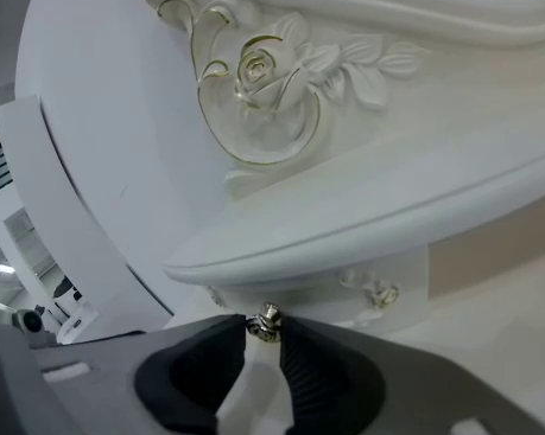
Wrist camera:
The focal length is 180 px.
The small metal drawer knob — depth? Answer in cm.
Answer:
9.9cm.
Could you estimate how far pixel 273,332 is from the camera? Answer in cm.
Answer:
9.7cm from the camera.
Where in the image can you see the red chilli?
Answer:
I don't see the red chilli anywhere in the frame.
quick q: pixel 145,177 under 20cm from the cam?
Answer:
no
